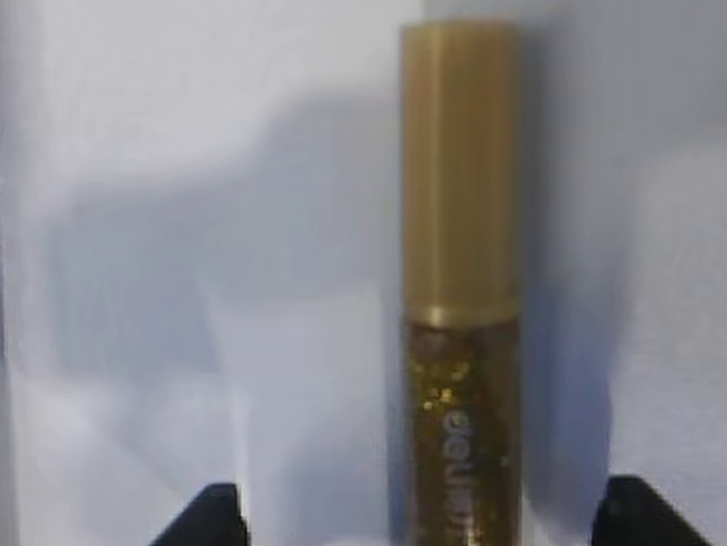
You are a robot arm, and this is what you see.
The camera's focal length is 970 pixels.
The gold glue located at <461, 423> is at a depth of 11.0 centimetres.
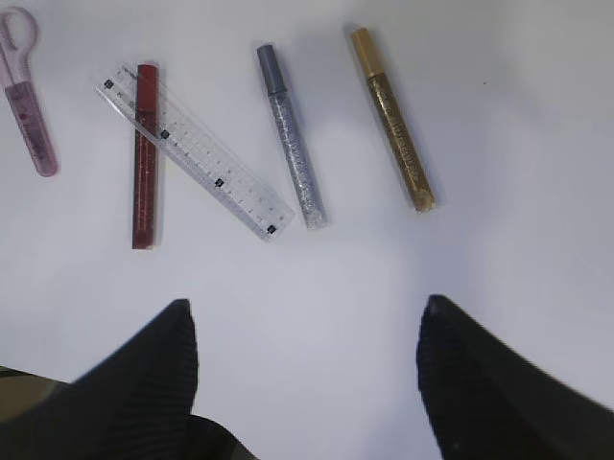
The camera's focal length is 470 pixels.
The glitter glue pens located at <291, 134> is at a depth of 32.2 centimetres.
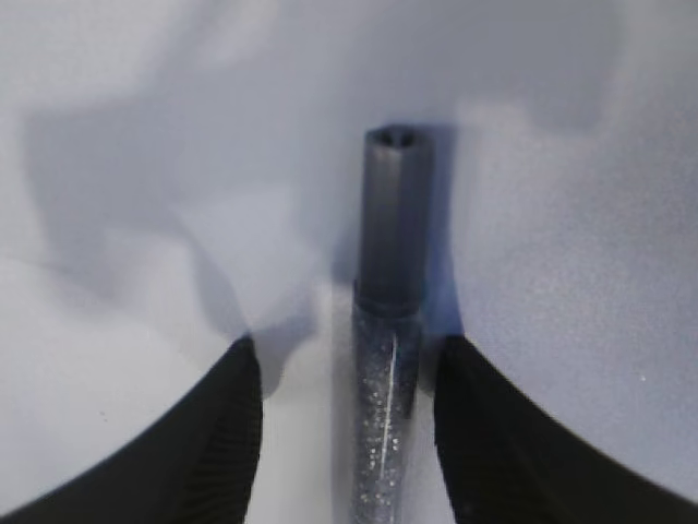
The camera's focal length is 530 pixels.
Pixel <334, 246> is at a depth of 10.6 centimetres.
